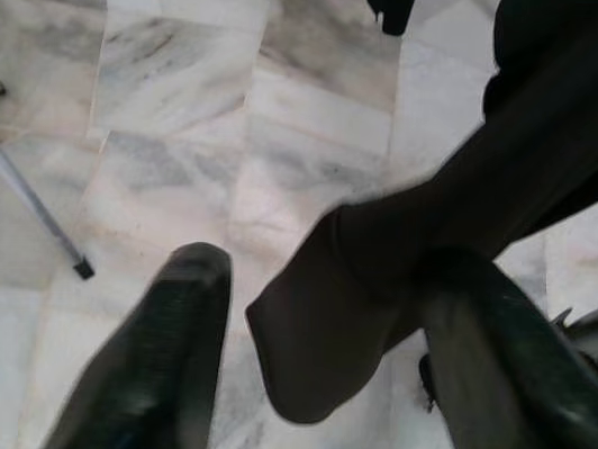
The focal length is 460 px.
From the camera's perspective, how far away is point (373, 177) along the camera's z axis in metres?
0.916

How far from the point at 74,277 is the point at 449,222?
0.804 meters

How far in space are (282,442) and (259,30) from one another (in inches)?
33.52

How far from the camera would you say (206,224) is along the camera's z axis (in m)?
0.839

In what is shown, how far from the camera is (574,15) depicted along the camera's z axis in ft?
0.411

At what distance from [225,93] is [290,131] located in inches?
6.39

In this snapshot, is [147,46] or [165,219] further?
[147,46]

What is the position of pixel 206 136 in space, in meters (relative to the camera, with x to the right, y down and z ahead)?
(-0.186, -0.175, 0.917)

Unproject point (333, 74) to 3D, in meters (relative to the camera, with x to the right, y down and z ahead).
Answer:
(0.075, -0.327, 1.010)

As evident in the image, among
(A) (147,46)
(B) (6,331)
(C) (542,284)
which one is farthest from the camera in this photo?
(A) (147,46)

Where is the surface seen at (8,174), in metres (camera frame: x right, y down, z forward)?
(-0.429, -0.073, 0.666)

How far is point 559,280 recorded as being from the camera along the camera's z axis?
86.2 cm

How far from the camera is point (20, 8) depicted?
1010 mm

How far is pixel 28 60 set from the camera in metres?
0.955

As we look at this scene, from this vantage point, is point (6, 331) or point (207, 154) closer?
point (6, 331)

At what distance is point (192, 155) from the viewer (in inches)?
35.28

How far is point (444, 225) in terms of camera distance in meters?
0.094

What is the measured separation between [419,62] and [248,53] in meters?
0.389

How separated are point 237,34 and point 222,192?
403 mm

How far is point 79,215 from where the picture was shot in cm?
82.5

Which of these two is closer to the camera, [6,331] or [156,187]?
[6,331]

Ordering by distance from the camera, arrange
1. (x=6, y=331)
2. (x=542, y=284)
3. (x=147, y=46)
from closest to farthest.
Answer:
(x=6, y=331)
(x=542, y=284)
(x=147, y=46)

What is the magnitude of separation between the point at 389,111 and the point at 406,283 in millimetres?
943
